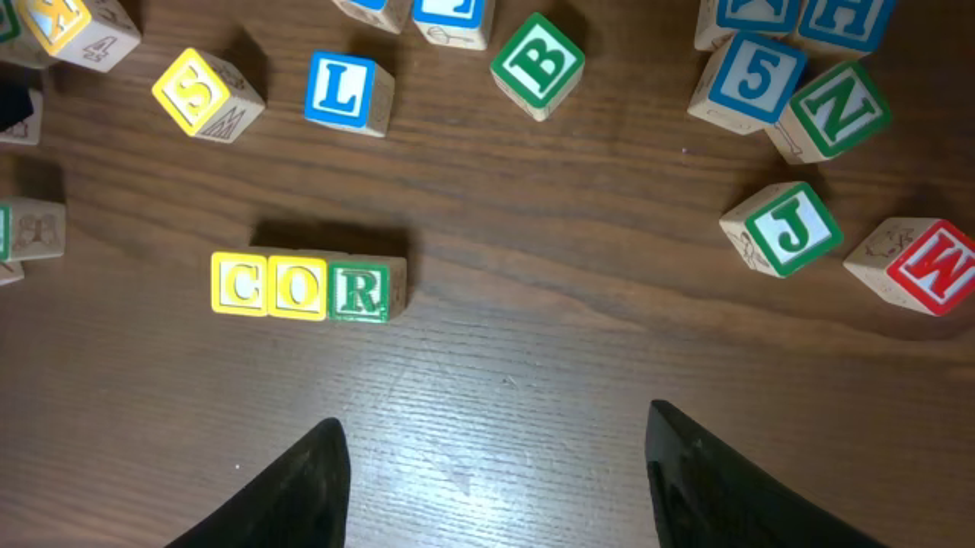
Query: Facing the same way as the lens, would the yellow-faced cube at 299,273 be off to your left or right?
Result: left
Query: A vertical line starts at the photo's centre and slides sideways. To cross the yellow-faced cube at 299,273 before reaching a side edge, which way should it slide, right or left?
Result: left
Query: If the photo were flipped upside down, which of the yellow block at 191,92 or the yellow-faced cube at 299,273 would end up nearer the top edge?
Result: the yellow-faced cube
